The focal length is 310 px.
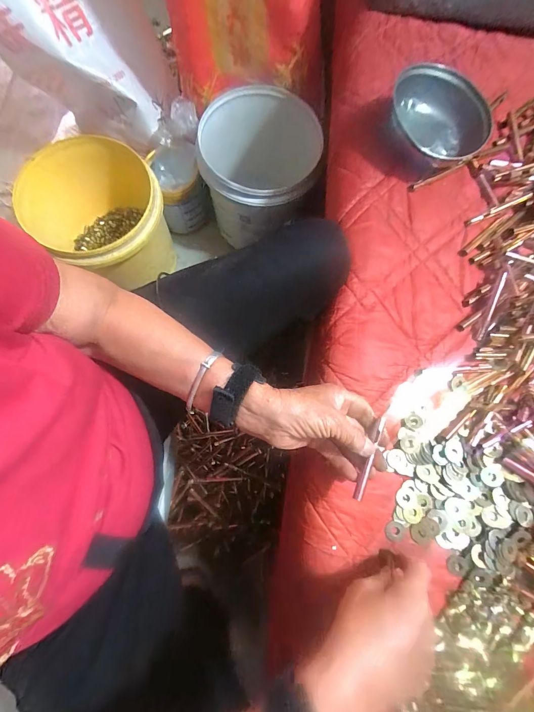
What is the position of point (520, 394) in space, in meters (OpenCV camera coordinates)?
(0.302, 0.046, 0.371)

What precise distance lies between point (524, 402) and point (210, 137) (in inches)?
32.50

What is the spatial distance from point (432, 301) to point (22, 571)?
19.08 inches

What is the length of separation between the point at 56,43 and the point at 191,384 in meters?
0.831

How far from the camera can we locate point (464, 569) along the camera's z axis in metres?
0.343

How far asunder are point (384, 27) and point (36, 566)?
0.813m

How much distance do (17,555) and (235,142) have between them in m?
0.916

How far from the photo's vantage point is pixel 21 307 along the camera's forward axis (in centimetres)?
21.5

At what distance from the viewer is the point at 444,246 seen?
42.7 centimetres

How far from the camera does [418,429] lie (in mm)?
368

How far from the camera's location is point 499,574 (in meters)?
0.335

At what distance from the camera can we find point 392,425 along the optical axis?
1.210 feet

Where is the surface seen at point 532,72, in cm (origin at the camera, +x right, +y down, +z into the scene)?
(41.6, -44.4, 48.7)

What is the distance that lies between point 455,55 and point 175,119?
1.896 feet

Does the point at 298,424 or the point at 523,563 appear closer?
the point at 298,424

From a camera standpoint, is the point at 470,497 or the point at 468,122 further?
the point at 468,122

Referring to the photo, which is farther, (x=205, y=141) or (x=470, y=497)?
(x=205, y=141)

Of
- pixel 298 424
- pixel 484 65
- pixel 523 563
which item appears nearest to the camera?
pixel 298 424

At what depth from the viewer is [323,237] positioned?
0.361m

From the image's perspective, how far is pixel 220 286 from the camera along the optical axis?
39.9cm

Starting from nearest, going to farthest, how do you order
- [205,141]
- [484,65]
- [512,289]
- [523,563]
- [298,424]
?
[298,424]
[523,563]
[512,289]
[484,65]
[205,141]

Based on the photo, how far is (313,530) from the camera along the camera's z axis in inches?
13.67

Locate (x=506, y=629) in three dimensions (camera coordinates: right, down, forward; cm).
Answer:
(25.6, 29.3, 33.3)
